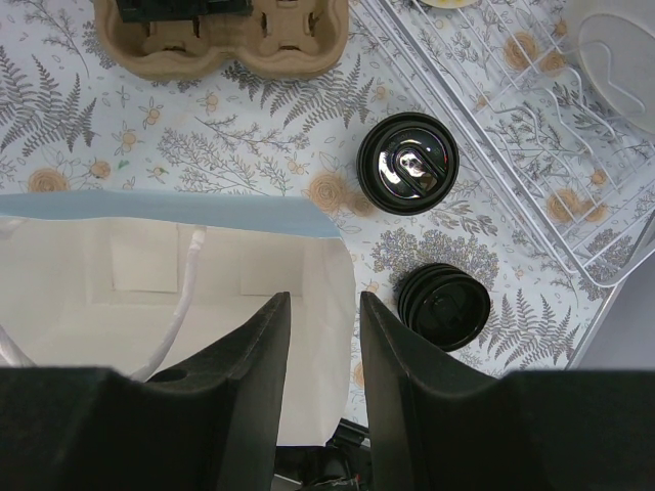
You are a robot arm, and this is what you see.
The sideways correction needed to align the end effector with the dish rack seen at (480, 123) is 171 mm to the right.
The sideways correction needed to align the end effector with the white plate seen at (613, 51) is 252 mm to the right.
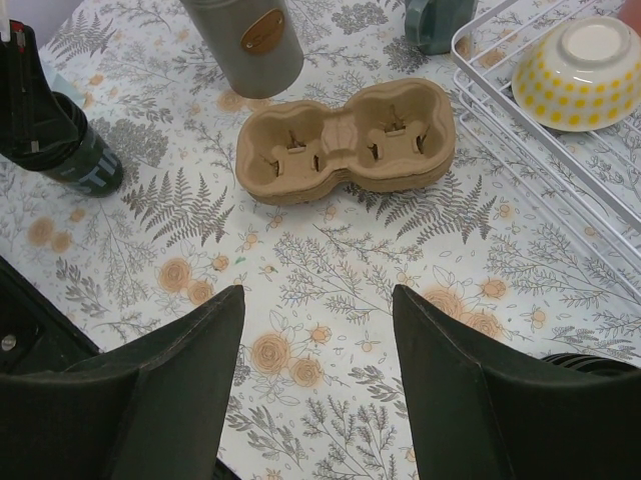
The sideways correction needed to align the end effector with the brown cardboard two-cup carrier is 24 mm to the right.
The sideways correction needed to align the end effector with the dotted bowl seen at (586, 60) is 238 mm to the right.
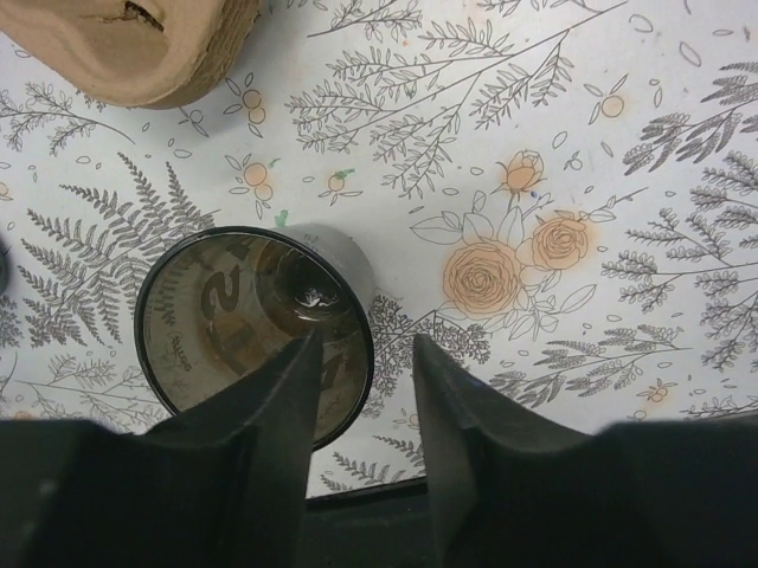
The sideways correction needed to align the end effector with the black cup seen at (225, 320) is 65 mm to the left.
